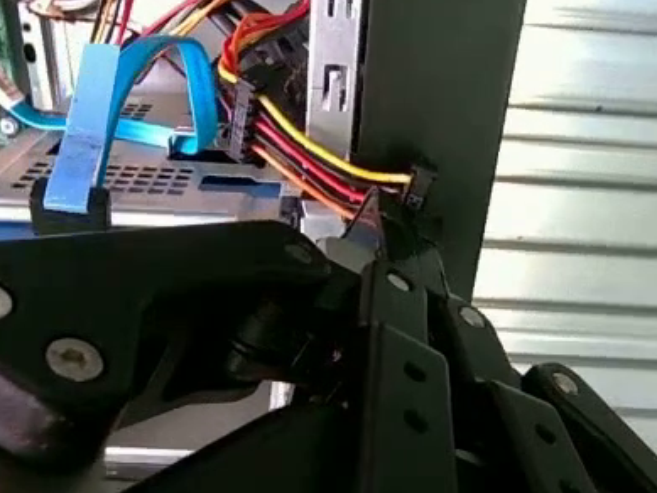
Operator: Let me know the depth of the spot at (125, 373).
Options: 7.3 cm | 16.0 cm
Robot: 7.3 cm
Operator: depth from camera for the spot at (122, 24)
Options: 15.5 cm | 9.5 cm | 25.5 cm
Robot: 25.5 cm
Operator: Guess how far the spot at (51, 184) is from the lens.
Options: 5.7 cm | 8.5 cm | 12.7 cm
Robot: 12.7 cm
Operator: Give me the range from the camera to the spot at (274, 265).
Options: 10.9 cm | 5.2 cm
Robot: 10.9 cm
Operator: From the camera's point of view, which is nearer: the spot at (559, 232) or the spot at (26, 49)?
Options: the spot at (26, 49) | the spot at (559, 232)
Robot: the spot at (26, 49)
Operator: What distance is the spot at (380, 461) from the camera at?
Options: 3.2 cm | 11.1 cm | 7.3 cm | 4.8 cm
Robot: 7.3 cm
